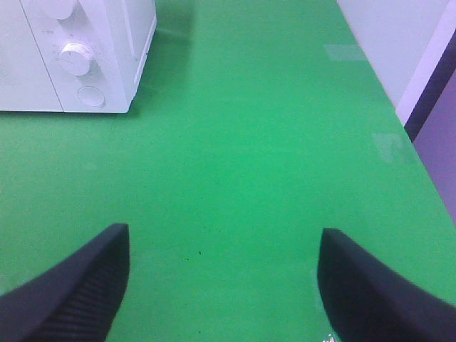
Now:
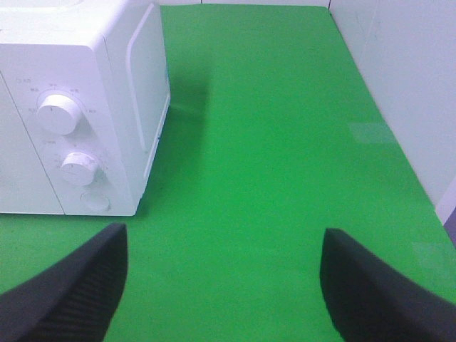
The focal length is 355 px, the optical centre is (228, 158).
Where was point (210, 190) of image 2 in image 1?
[196, 97]
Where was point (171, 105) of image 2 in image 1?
[158, 29]
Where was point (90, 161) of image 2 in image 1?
[85, 51]
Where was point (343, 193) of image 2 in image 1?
[316, 99]
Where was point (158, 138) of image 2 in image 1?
[146, 53]
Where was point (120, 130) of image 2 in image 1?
[111, 20]
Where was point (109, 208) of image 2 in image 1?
[104, 104]
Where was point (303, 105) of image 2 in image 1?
[282, 30]
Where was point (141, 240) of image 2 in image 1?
[134, 135]
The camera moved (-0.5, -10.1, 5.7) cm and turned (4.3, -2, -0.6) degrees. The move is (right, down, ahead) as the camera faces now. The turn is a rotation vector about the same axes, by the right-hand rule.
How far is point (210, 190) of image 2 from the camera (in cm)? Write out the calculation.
Same point in image 1: (196, 97)
Lens distortion: small
With the camera's turn undone = (196, 97) rotated by (-4.3, 2, 0.6) degrees = (209, 124)
Disparity in y = 124 - 190 = -66 px
Pixels from centre = 124 - 158 = -34 px
Depth = (focal length * move down - pixels from centre * move ahead) / disparity = (355 * (-10.1) - (-34) * 5.7) / (-66) = (-3585.5 - (-193.8)) / (-66) = -3391.7 / (-66) = 51.4 cm
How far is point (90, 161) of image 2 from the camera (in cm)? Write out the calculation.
Same point in image 1: (85, 51)
Lens distortion: small
With the camera's turn undone = (85, 51) rotated by (-4.3, 2, 0.6) degrees = (103, 79)
Disparity in y = 79 - 161 = -82 px
Pixels from centre = 79 - 158 = -79 px
Depth = (focal length * move down - pixels from centre * move ahead) / disparity = (355 * (-10.1) - (-79) * 5.7) / (-82) = (-3585.5 - (-450.3)) / (-82) = -3135.2 / (-82) = 38.2 cm
